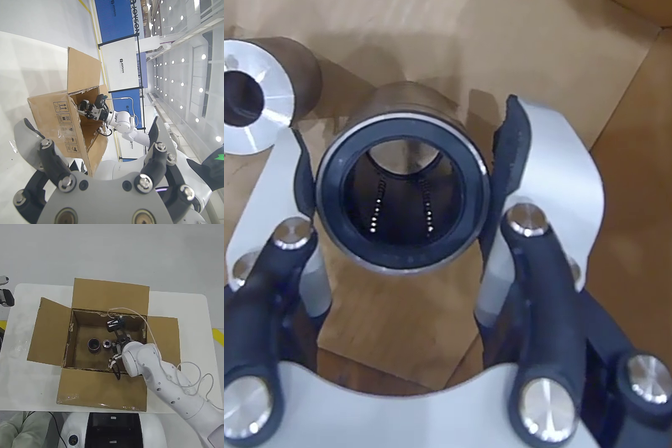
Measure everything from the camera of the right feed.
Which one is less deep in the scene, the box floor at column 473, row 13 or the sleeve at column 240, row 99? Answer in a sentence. The closer one is the sleeve.
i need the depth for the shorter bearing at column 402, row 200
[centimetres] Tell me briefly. Approximately 14 centimeters.
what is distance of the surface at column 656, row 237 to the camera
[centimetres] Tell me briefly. 14 centimeters.
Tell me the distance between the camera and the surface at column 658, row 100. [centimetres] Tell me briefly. Depth: 16 centimeters.
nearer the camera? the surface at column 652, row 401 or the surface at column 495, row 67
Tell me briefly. The surface at column 652, row 401, I think.
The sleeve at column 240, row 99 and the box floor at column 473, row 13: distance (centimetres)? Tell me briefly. Somewhere around 10 centimeters.
